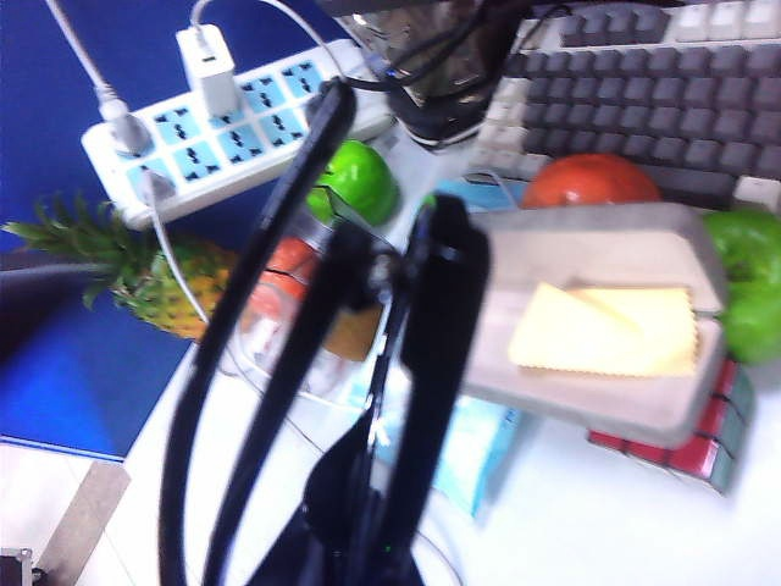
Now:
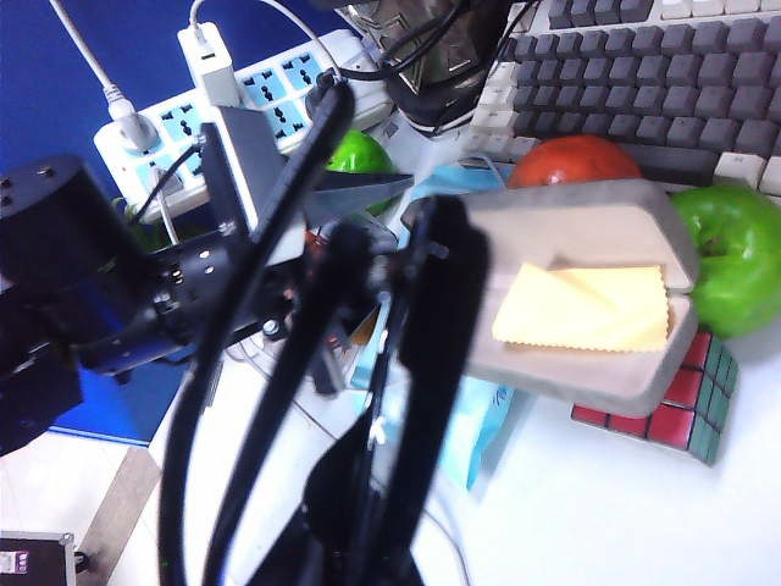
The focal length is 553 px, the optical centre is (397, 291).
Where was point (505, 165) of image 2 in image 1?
[514, 181]
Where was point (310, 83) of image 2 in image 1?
[310, 92]
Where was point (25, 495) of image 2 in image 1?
out of view
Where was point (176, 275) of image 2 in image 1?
moved
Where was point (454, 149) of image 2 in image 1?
[458, 164]
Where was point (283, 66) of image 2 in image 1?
[283, 73]
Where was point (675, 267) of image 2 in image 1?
[705, 291]
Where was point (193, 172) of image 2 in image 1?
[186, 178]
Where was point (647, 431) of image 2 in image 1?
[668, 459]
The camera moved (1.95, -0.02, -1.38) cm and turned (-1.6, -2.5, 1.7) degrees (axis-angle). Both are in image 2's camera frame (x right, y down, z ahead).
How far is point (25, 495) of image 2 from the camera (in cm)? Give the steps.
In image 1: out of view, so can't triangulate
Estimated depth ≈ 268.0 cm
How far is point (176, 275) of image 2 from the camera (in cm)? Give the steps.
In image 1: it moved, so can't triangulate
Estimated depth ≈ 29.7 cm
